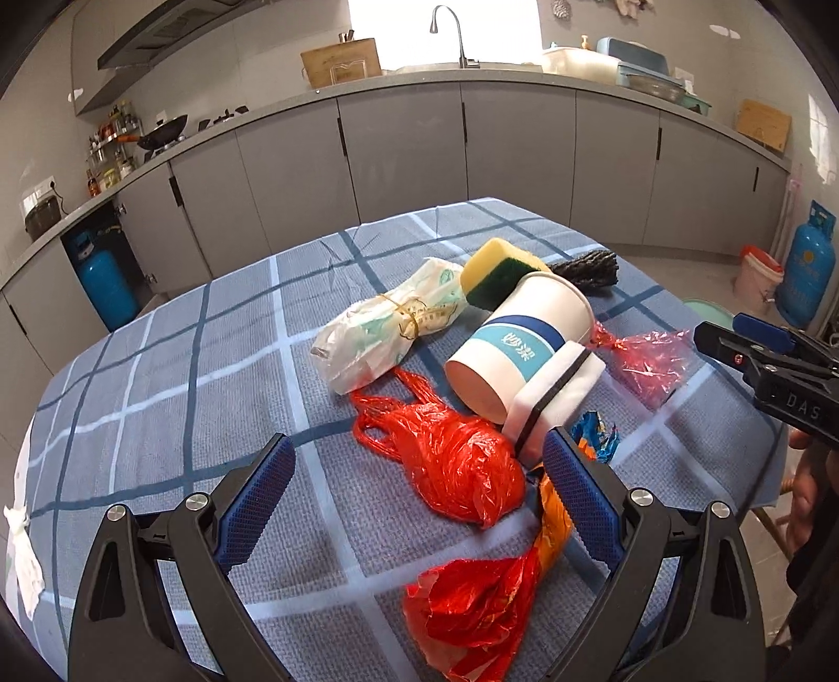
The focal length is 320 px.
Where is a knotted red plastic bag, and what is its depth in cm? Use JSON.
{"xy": [459, 462], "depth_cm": 13.8}
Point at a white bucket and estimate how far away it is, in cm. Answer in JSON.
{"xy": [546, 313], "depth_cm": 18.0}
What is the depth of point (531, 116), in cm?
88.2
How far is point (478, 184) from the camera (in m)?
1.08
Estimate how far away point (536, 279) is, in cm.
19.9
